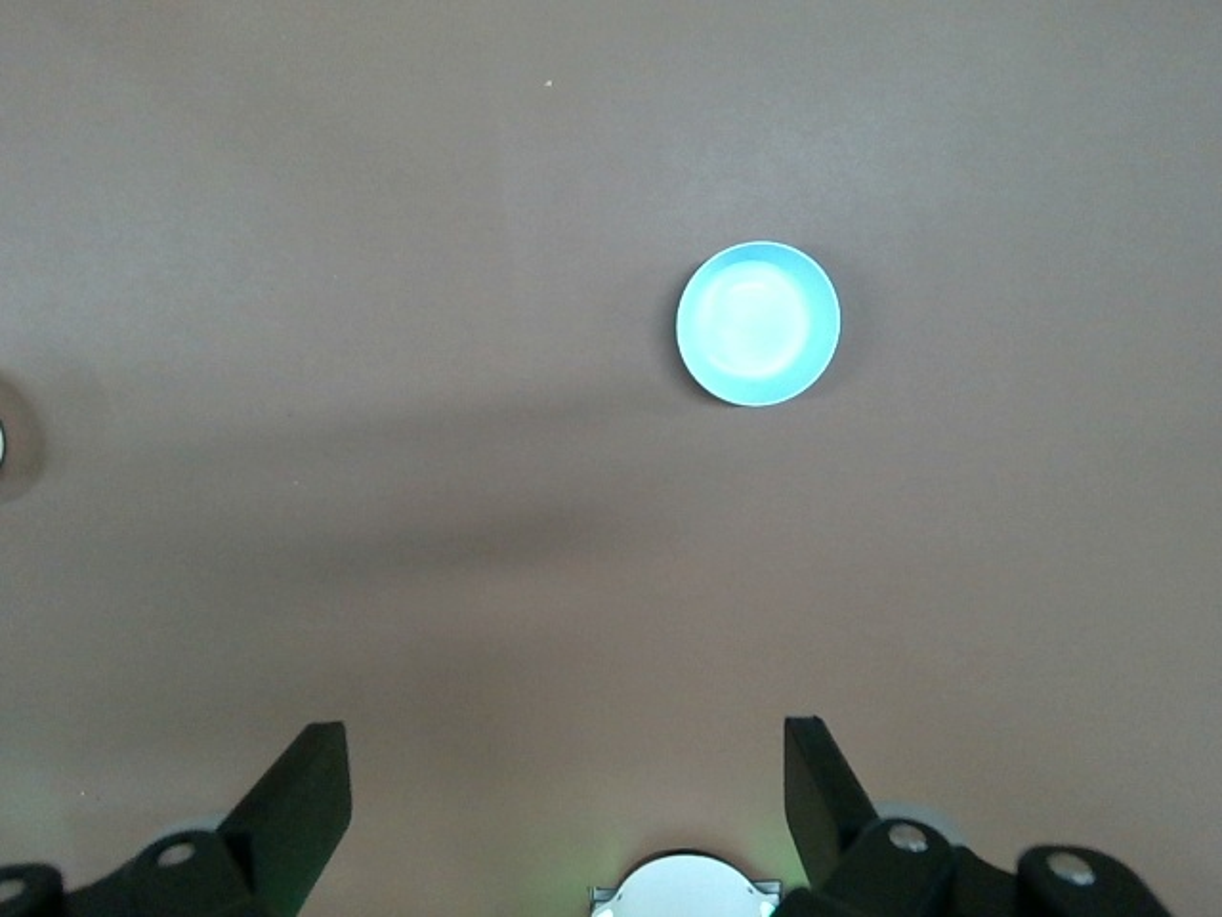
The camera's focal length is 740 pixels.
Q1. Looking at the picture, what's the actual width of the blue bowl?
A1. approximately 0.122 m

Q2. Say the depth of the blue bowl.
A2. approximately 0.577 m

